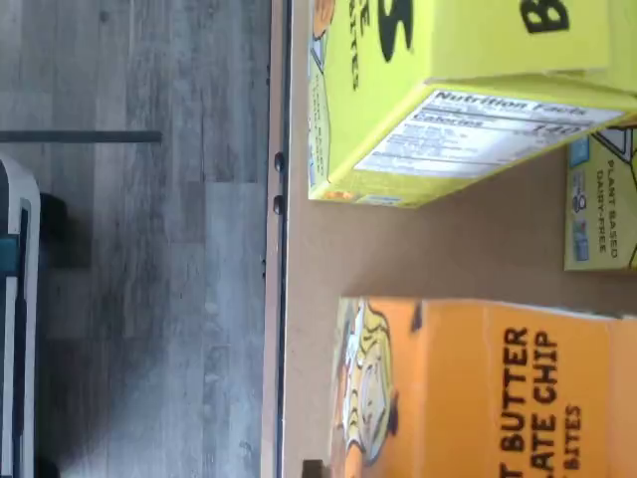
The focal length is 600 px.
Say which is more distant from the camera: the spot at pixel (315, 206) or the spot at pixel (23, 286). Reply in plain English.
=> It's the spot at pixel (23, 286).
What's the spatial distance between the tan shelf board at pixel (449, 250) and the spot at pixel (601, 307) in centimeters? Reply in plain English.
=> My estimate is 7.2 centimeters.
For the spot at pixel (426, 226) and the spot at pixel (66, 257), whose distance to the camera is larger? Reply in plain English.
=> It would be the spot at pixel (66, 257).
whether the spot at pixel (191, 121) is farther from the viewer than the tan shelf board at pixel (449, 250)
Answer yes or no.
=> Yes
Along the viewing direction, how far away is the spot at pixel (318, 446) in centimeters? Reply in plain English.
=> Looks like 25.0 centimeters.
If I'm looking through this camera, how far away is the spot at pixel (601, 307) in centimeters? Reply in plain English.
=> Roughly 26.6 centimeters.
